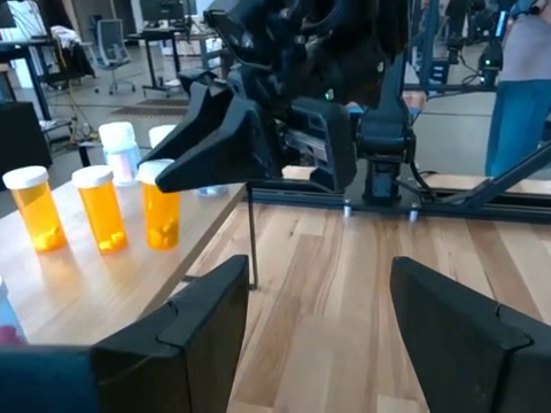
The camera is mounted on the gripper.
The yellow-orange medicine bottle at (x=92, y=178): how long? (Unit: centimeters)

6.6 cm

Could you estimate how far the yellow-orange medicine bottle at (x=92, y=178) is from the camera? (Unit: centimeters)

26.1 cm

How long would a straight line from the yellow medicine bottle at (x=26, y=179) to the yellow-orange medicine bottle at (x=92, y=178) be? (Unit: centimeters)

5.0 cm

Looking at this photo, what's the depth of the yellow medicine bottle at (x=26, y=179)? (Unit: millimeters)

265 mm

